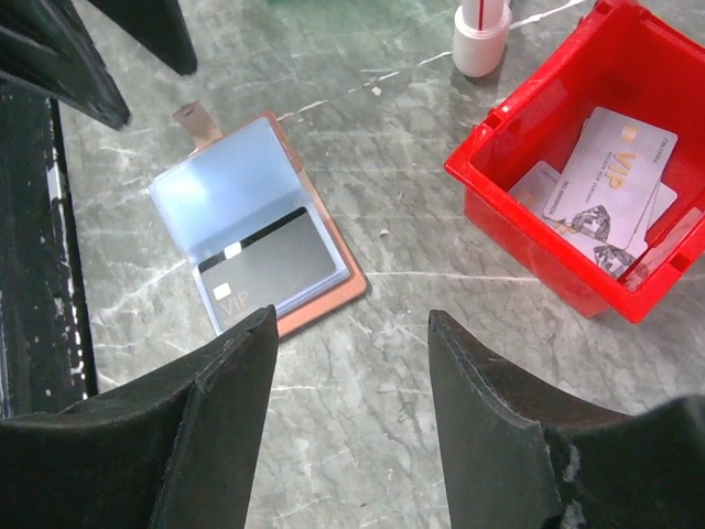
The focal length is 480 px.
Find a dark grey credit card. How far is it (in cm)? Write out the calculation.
Location: (275, 263)
Endpoints: (209, 299), (321, 239)
Apparent span = √((321 - 209)² + (299 - 239)²) = 127 px
Physical span ≈ 8.5 cm
Distance from the camera = focal length × physical span / apparent span = 480 × 8.5 / 127 = 32.1 cm
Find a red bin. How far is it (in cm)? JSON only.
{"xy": [626, 66], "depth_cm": 31.3}
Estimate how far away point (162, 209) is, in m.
0.339
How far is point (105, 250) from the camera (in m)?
0.359
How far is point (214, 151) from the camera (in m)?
0.344
